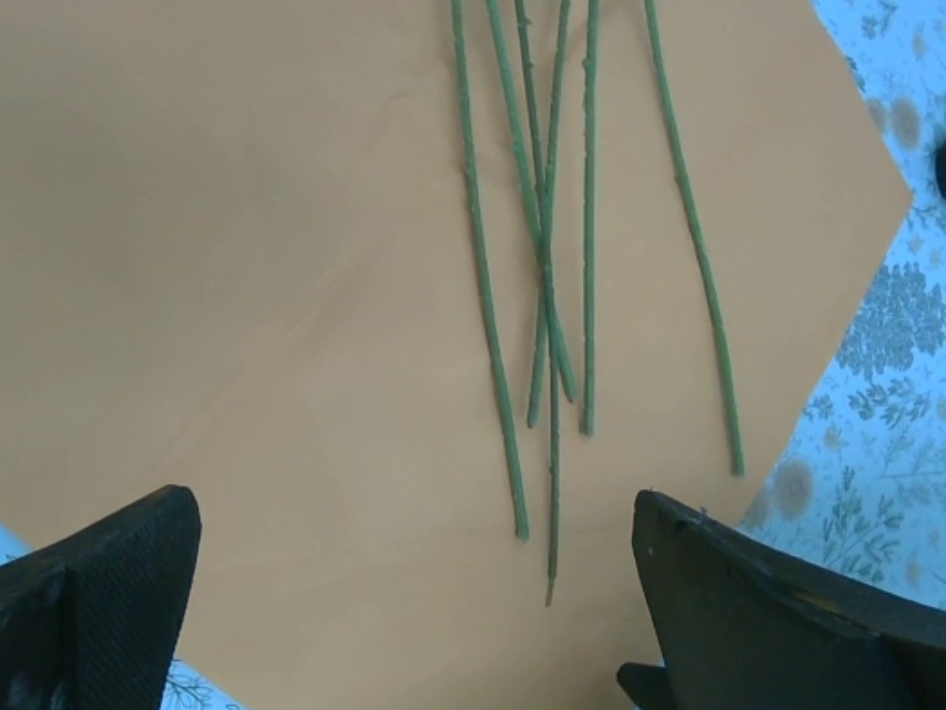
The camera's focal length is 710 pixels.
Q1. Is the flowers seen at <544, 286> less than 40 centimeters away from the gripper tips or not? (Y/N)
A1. Y.

